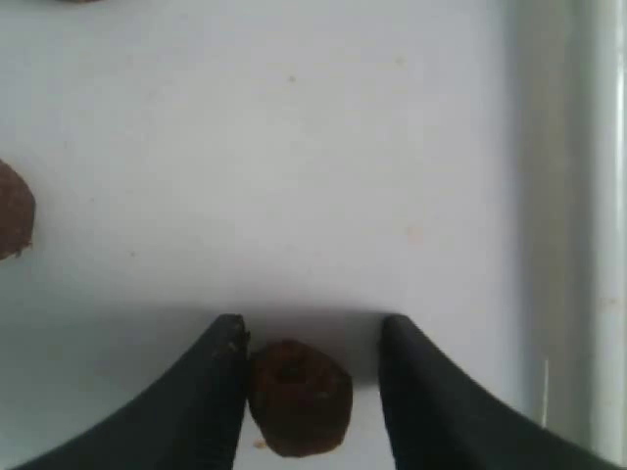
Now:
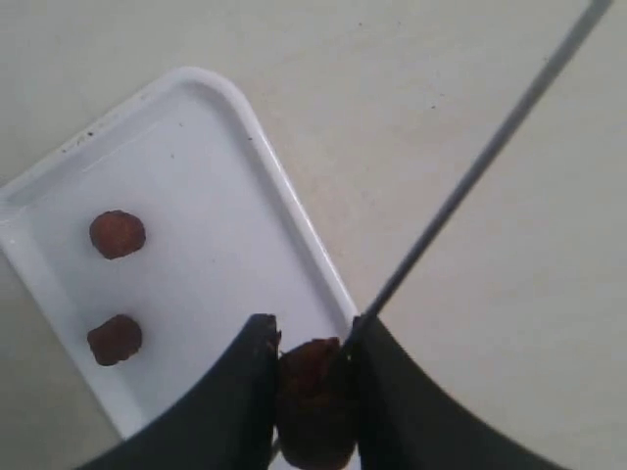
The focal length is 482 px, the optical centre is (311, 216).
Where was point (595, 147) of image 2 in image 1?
out of view
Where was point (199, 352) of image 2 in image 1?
[170, 287]
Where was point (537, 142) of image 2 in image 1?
out of view
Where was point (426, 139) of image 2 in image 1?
out of view
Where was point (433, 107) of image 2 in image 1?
out of view
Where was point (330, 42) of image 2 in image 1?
out of view
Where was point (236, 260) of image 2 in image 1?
[355, 97]
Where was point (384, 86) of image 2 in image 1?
out of view
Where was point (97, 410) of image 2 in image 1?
out of view
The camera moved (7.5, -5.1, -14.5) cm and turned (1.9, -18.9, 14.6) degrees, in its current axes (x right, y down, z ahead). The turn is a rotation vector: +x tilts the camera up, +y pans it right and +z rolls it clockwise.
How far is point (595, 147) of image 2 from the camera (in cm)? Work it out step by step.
Same point in image 1: out of view, so can't triangulate
Estimated depth ≈ 17.6 cm
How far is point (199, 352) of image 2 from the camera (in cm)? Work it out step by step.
Same point in image 1: (170, 287)
Lens distortion: small
With the camera's turn undone = (170, 287) rotated by (-1.9, 18.9, -14.6) degrees = (354, 313)
Disparity in x = 354 − 199 = 155 px
Pixels from centre = 354 − 311 = 43 px
Depth = (focal length × move right − pixels from centre × move ahead) / disparity = (482 × 7.5 − 43 × (-14.5)) / 155 = (3615 − (-623.5)) / 155 = 4238.5 / 155 = 27.3 cm
